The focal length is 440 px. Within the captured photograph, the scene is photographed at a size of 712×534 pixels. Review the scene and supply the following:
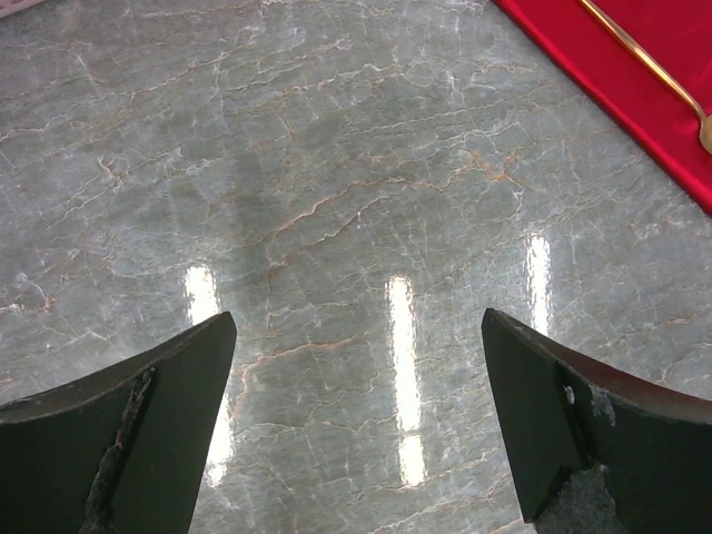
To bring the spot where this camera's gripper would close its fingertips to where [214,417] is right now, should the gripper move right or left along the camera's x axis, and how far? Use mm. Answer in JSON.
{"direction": "left", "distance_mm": 43}

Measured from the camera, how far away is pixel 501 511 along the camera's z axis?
34.9 cm

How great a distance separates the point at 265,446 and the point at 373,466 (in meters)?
0.082

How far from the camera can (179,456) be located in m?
0.106

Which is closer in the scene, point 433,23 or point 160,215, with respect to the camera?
point 160,215

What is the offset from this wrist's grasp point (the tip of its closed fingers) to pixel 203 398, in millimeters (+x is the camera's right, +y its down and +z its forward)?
(-42, 17, -29)

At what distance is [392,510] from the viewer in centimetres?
32.9

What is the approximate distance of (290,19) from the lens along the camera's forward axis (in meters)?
0.300

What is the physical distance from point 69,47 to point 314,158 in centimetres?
16.7

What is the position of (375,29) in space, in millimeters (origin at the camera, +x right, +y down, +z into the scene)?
(10, -172, 312)

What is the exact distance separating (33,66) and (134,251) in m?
0.128

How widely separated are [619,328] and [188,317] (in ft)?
1.124

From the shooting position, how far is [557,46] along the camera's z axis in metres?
0.339

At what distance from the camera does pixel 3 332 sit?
10.63 inches

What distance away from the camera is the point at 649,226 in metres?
0.368

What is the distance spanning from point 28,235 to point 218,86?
15.4cm

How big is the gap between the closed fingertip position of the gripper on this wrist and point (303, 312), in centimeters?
16.5

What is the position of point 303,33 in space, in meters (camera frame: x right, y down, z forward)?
(-0.041, -0.164, 0.302)

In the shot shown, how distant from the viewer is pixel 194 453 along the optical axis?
4.50 inches

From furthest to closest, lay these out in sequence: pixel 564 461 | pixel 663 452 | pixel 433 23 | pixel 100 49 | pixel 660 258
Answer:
pixel 660 258, pixel 433 23, pixel 100 49, pixel 564 461, pixel 663 452

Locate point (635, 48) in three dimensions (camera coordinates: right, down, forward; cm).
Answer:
(22.4, -18.0, 35.3)

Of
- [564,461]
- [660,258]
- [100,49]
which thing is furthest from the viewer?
[660,258]

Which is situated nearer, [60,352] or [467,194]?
[60,352]

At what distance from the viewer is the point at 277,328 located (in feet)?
1.004

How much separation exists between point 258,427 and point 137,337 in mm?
103

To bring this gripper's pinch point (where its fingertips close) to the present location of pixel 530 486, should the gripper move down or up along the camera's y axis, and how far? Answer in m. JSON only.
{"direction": "down", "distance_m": 0.036}

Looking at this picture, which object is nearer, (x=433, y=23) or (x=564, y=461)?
(x=564, y=461)
